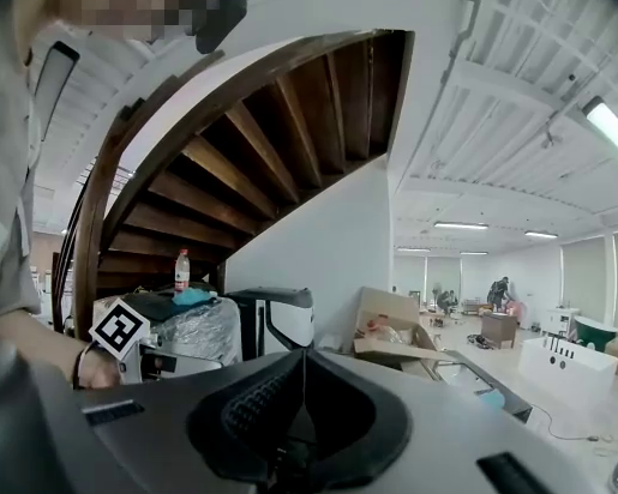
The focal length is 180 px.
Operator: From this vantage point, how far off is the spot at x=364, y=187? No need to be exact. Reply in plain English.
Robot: Roughly 1.7 m from the viewpoint.
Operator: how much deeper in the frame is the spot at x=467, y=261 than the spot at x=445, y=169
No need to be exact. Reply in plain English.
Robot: The spot at x=467, y=261 is farther by 2.9 m.
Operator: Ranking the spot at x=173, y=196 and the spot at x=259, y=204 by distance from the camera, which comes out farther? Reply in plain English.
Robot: Farther: the spot at x=259, y=204
